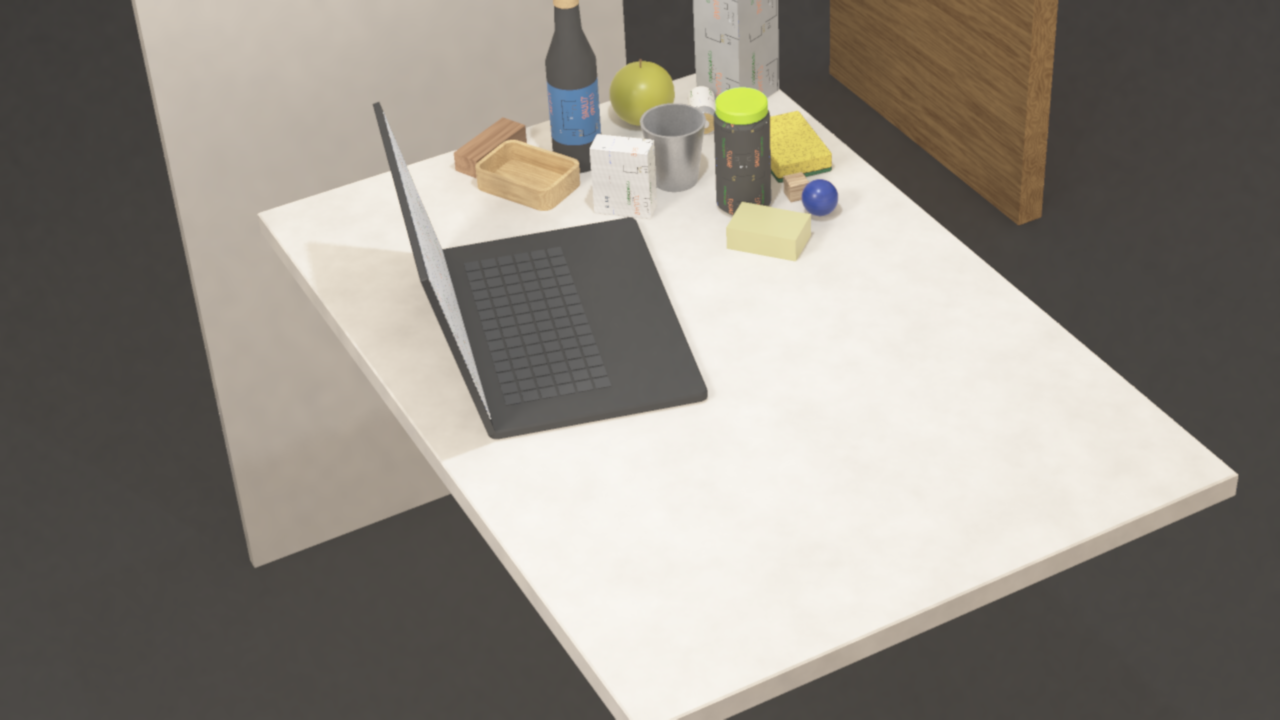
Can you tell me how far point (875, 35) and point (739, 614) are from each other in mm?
2390

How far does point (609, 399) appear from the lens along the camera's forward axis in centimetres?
226.8

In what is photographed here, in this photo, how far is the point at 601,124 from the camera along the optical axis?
271.5 cm

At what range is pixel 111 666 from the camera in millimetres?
3220

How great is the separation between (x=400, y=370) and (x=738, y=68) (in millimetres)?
618

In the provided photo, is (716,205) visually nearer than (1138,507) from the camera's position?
No

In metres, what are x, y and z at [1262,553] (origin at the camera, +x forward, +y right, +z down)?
(3.293, 0.930, 0.289)

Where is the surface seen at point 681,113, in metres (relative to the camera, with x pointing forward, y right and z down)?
(2.590, 0.049, -0.290)

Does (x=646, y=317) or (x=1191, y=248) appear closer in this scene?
(x=646, y=317)

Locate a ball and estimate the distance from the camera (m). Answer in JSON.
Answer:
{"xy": [820, 197], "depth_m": 2.505}

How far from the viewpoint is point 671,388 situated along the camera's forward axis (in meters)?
2.28

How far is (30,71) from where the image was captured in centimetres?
461.4

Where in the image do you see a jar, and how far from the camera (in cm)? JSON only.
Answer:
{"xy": [742, 149], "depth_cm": 247.7}

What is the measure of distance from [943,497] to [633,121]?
29.55 inches

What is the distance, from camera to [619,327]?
2.37m

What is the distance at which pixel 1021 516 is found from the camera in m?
2.12

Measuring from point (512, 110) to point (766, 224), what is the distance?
0.77m

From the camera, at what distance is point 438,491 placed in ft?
11.39

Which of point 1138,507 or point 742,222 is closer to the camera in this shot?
point 1138,507
